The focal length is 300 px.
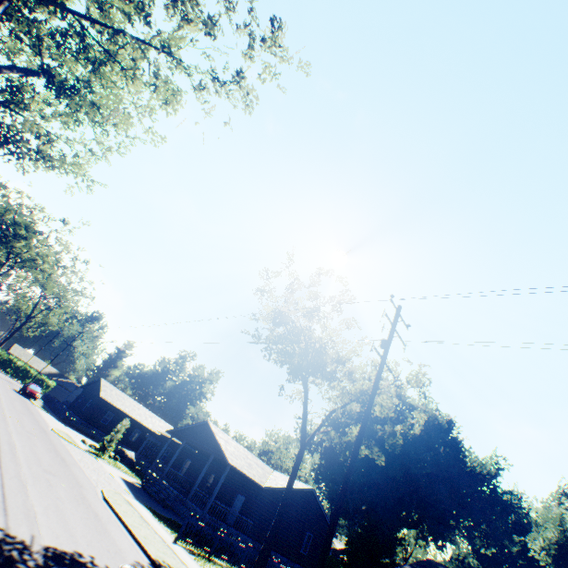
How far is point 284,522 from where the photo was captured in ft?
83.8

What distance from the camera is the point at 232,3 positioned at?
508 inches

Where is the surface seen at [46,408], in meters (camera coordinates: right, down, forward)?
(-31.37, 16.66, 39.43)

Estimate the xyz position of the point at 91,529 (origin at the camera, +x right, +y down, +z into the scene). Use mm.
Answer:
(-6425, 8279, 9888)

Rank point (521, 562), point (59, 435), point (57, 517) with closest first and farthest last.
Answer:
point (57, 517)
point (59, 435)
point (521, 562)

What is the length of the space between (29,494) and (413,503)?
46844 mm

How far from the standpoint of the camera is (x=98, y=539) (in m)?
9.40

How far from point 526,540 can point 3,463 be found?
75.2m

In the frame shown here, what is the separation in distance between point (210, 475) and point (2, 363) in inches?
2217

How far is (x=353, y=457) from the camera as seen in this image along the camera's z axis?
370 inches

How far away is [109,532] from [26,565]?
221 inches

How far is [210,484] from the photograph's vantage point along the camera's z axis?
31.7 m

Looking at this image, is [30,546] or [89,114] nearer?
[30,546]

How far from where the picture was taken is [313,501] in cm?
2834

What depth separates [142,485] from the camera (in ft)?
79.8

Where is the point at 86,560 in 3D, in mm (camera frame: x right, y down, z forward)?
(-5169, 7274, 7720)

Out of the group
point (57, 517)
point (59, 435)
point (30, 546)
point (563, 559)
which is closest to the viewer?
point (30, 546)

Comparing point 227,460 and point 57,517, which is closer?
point 57,517

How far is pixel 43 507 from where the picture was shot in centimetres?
931

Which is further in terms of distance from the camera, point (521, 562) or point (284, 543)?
point (521, 562)

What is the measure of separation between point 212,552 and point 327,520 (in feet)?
57.4

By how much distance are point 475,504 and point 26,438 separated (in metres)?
51.3

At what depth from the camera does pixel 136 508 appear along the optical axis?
15.9 metres
